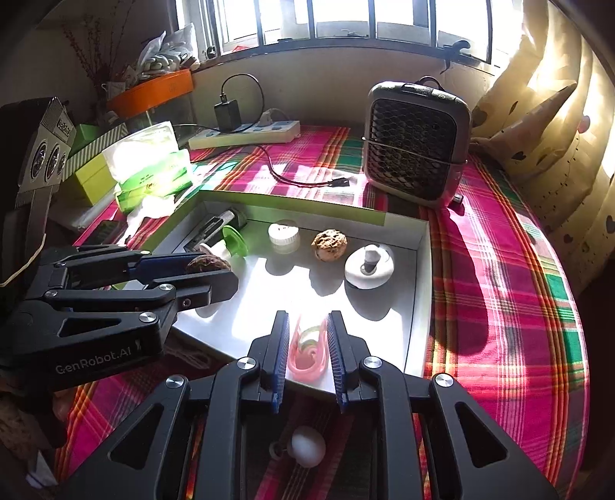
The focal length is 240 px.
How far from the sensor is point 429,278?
5.52 inches

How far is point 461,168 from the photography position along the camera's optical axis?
0.188 meters

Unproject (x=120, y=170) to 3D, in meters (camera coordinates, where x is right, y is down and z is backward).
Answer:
(-0.293, -0.140, -0.271)

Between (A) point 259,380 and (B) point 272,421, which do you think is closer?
(A) point 259,380

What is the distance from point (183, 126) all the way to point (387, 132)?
623mm

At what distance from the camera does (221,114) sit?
16.14 inches

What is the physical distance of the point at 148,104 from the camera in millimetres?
400

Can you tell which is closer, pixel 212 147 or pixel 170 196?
pixel 170 196

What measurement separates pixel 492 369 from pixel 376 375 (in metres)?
0.130

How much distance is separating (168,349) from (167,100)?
0.619 meters

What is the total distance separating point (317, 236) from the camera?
0.193 metres

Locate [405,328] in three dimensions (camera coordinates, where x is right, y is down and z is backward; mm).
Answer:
(71, 49, -152)

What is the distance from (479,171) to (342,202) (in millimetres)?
289

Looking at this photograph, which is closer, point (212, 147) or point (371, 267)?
point (371, 267)

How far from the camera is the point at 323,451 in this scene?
0.312 ft

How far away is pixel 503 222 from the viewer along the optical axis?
0.732 feet

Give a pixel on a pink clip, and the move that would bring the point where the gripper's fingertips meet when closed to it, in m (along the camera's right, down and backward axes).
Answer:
(307, 351), offset (0.000, 0.019, -0.004)

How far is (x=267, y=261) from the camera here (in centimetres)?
20.6
